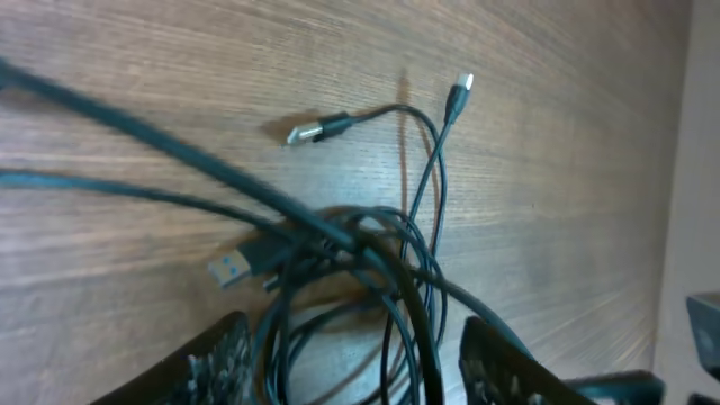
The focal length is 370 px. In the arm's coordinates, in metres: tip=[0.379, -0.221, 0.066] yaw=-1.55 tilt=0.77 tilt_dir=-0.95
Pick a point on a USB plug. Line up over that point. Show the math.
USB plug: pixel (230, 268)
Where the gripper would land: (243, 273)
Error right in the image: about -0.006 m
Error up in the image: about 0.003 m
Image right, in the arm's axes = (cos(yaw), sin(yaw)) = (cos(-1.55), sin(-1.55)) = (0.021, -1.000)
Image up, in the arm's axes = (-sin(yaw), cos(yaw)) = (1.000, 0.021)
Move = error right * image right + error up * image up = -0.006 * (0.021, -1.000) + 0.003 * (1.000, 0.021) = (0.003, 0.006) m
Goal = tip + move = (0.379, -0.221) + (0.003, 0.006) = (0.382, -0.215) m
Length of the move = sqrt(0.003^2 + 0.006^2) = 0.007 m
Lined up before the move (within 0.02 m)? 0.007 < 0.02, so yes
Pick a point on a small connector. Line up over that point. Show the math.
Small connector: pixel (461, 83)
Where the gripper would land: (243, 273)
Error right in the image: about 0.147 m
Error up in the image: about 0.106 m
Image right, in the arm's axes = (cos(yaw), sin(yaw)) = (cos(-1.55), sin(-1.55)) = (0.021, -1.000)
Image up, in the arm's axes = (-sin(yaw), cos(yaw)) = (1.000, 0.021)
Move = error right * image right + error up * image up = 0.147 * (0.021, -1.000) + 0.106 * (1.000, 0.021) = (0.109, -0.145) m
Goal = tip + move = (0.379, -0.221) + (0.109, -0.145) = (0.488, -0.366) m
Length of the move = sqrt(0.109^2 + (-0.145)^2) = 0.181 m
Lined up before the move (within 0.02 m)? 0.181 >= 0.02, so no
